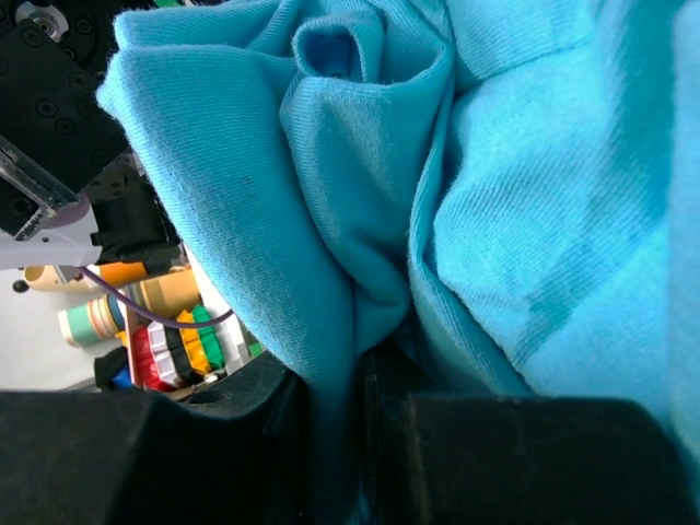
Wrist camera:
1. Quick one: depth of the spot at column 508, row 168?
0.063 meters.
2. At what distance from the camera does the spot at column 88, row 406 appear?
0.033 meters.
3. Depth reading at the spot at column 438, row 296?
0.084 meters.
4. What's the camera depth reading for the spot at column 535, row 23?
0.060 meters.
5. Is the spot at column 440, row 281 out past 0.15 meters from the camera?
No.
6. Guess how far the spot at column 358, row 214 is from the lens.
0.086 meters.
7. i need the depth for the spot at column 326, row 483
0.101 meters.
